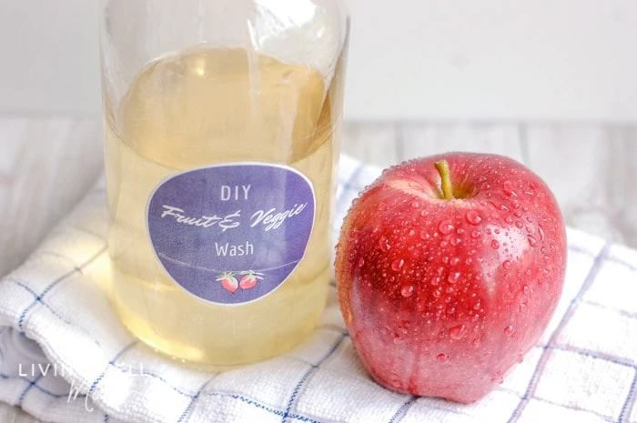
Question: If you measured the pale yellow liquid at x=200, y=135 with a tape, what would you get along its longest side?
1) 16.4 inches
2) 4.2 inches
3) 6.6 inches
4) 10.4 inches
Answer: 2)

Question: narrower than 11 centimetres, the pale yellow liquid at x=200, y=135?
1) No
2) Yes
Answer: 2)

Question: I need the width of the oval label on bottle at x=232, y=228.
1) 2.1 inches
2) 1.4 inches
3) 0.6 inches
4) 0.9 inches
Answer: 1)

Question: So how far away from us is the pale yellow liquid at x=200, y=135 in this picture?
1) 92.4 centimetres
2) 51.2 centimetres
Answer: 2)

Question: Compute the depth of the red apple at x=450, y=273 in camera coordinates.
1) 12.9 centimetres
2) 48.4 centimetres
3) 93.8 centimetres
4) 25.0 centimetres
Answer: 2)

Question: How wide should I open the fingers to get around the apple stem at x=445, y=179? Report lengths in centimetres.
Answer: 0.3 centimetres.

